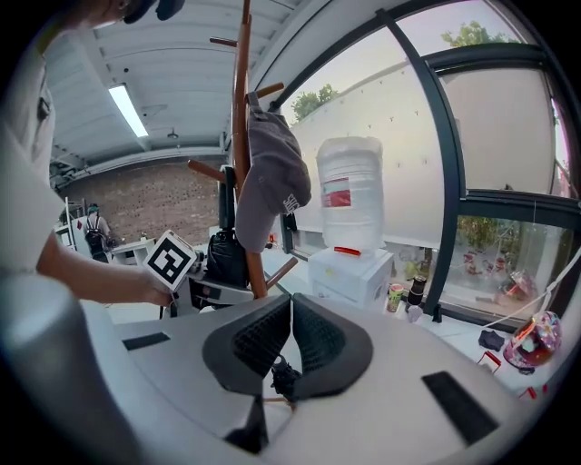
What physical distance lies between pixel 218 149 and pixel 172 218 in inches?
75.20

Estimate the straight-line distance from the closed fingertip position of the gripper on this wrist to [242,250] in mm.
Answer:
159

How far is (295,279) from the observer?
52.55 inches

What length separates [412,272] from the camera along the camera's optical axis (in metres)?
0.842

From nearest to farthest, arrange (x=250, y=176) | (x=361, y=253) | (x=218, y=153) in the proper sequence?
(x=250, y=176) < (x=361, y=253) < (x=218, y=153)

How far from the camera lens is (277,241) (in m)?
2.289

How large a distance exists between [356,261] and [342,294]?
14.2 cm

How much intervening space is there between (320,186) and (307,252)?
134.1 centimetres

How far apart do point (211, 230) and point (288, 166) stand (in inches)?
133.84

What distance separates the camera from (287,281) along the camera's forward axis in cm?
143.1

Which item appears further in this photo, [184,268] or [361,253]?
[361,253]

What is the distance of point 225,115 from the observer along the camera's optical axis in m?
1.963

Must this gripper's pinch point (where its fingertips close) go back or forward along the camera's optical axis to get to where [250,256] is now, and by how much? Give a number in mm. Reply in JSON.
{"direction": "forward", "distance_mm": 137}

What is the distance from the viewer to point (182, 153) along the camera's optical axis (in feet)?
7.585

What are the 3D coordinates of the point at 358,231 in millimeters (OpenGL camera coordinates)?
(241, -7, -474)

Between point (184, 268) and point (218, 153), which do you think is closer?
point (184, 268)

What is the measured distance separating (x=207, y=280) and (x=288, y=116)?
2024 millimetres

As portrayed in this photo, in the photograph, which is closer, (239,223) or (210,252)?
(239,223)

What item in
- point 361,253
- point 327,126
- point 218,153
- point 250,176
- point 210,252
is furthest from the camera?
point 218,153

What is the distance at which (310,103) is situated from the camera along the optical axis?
1148 millimetres

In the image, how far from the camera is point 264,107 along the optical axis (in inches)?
64.34

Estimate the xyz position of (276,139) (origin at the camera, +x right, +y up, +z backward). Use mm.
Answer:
(-24, 132, -180)

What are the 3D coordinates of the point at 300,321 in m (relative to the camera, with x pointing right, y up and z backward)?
(0.006, -0.069, -0.091)

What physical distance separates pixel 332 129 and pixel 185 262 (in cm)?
135.4

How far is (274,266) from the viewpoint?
1721 millimetres

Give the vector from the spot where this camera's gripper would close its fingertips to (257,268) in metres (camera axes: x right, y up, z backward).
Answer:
(-0.060, -0.022, -0.145)

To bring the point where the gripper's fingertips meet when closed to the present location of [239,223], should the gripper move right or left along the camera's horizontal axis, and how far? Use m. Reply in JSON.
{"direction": "left", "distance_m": 0.074}
